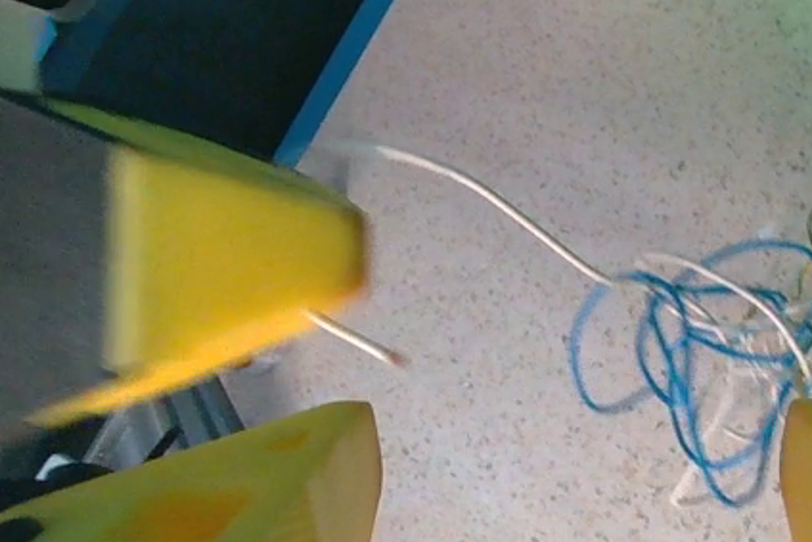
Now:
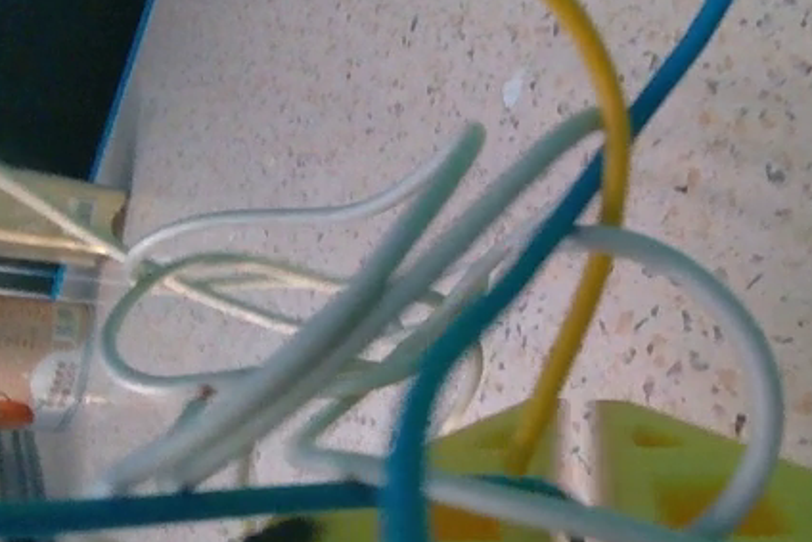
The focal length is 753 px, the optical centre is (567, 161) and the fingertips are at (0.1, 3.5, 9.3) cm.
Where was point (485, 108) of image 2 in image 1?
[743, 238]
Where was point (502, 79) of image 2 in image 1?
[758, 224]
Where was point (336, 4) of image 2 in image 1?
[600, 127]
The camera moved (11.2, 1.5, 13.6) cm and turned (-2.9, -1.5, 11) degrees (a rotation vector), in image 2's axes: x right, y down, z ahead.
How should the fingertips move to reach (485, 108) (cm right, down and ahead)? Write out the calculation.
Match in image 1: (743, 238)
Lens distortion: small
With the camera's turn undone = (743, 238) rotated by (2.9, 1.5, -11) degrees = (771, 163)
Shift in x = 771 - 485 = 286 px
Pixels from centre = 771 - 567 = 204 px
Depth = (focal length · move right - pixels from centre · move ahead) / shift = (753 · 11.2 - 204 · 13.6) / 286 = (8433.6 - 2774.4) / 286 = 5659.2 / 286 = 19.8 cm
Right of the camera = (x - centre x) · depth / focal length = (485 - 567) · 19.8 / 753 = -2.2 cm
Down from the camera = (y - centre y) · depth / focal length = (108 - 161) · 19.8 / 753 = -1.4 cm
From the fingertips = (right, down, depth) - fingertips = (-2.2, -1.4, 19.8) - (0.1, 3.5, 9.3) = (-2.3, -4.9, 10.5) cm
Between the fingers? no
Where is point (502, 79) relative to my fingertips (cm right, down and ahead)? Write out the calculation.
Match in image 1: (758, 224)
Lens distortion: small
With the camera's turn undone = (758, 224) rotated by (2.9, 1.5, -11) degrees = (784, 147)
Shift in x = 784 - 502 = 282 px
Pixels from centre = 784 - 567 = 217 px
Depth = (focal length · move right - pixels from centre · move ahead) / shift = (753 · 11.2 - 217 · 13.6) / 282 = (8433.6 - 2951.2) / 282 = 5482.4 / 282 = 19.4 cm
Right of the camera = (x - centre x) · depth / focal length = (502 - 567) · 19.4 / 753 = -1.7 cm
Down from the camera = (y - centre y) · depth / focal length = (79 - 161) · 19.4 / 753 = -2.1 cm
From the fingertips = (right, down, depth) - fingertips = (-1.7, -2.1, 19.4) - (0.1, 3.5, 9.3) = (-1.8, -5.6, 10.1) cm
Between the fingers? no
